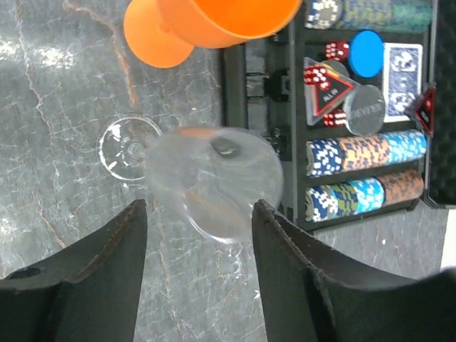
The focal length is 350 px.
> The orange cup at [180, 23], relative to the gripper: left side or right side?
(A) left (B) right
A
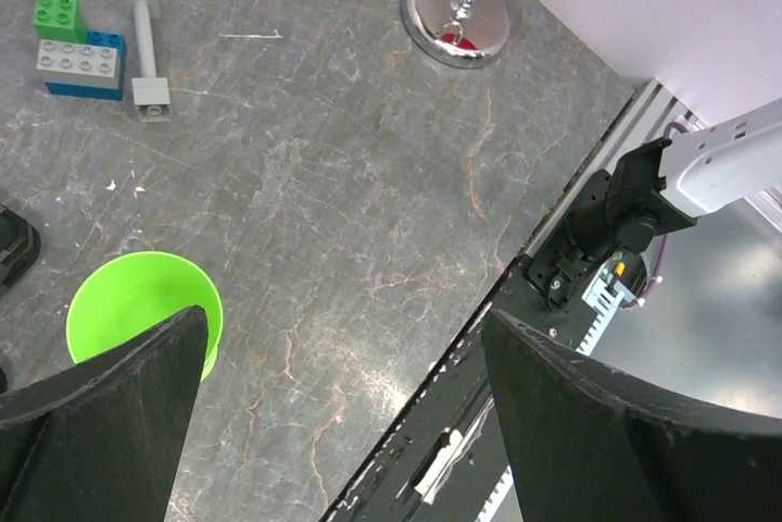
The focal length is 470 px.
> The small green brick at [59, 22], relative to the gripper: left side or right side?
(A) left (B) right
A
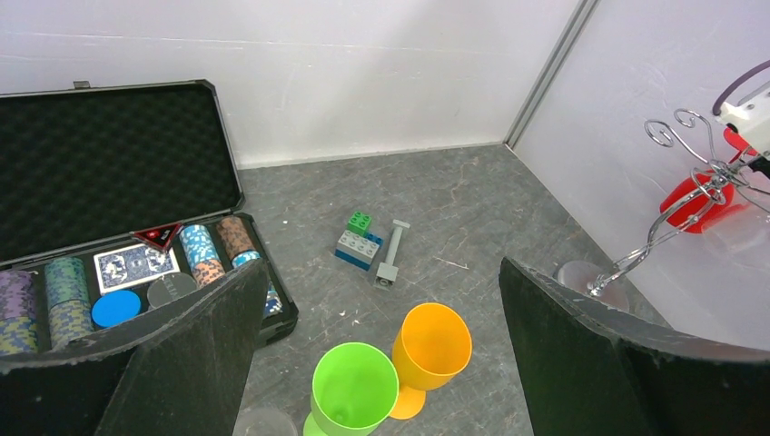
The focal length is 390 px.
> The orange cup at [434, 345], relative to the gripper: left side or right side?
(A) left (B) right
B
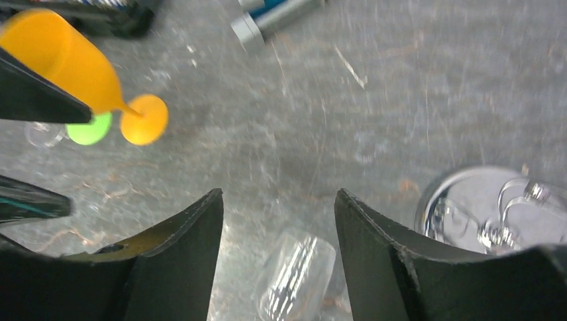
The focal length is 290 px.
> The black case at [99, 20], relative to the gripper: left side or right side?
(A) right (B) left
B
